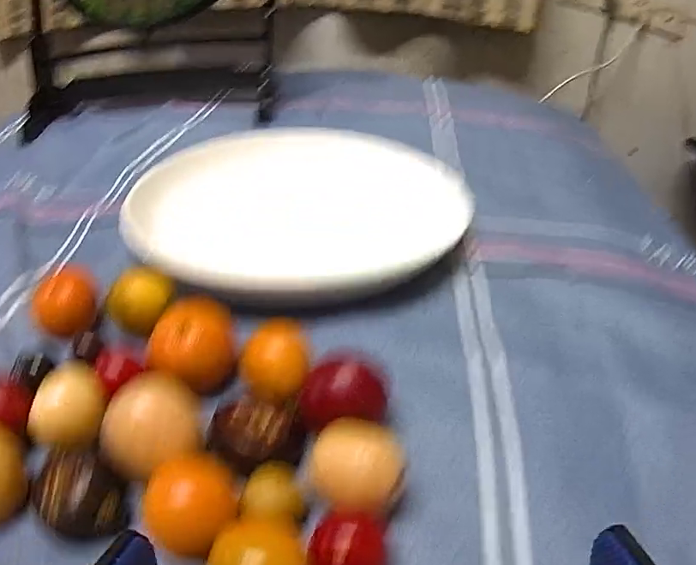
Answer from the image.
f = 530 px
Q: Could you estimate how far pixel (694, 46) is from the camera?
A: 42.3 inches.
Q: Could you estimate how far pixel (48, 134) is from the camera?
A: 24.5 inches.
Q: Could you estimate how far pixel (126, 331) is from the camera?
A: 11.3 inches.
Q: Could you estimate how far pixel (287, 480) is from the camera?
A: 7.9 inches.
